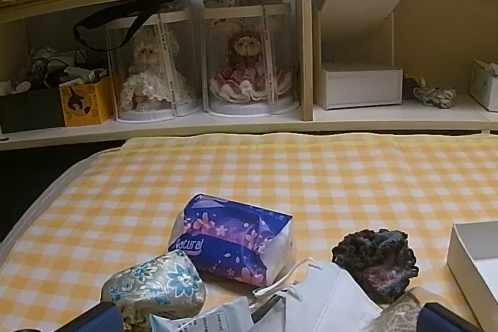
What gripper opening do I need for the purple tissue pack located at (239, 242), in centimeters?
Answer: The purple tissue pack located at (239, 242): about 8.0 cm.
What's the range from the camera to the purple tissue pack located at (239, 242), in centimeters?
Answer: I'd say 44.9 cm.
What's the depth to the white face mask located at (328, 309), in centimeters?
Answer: It's roughly 38.5 cm from the lens.
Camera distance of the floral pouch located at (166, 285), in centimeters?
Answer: 38.3 cm.
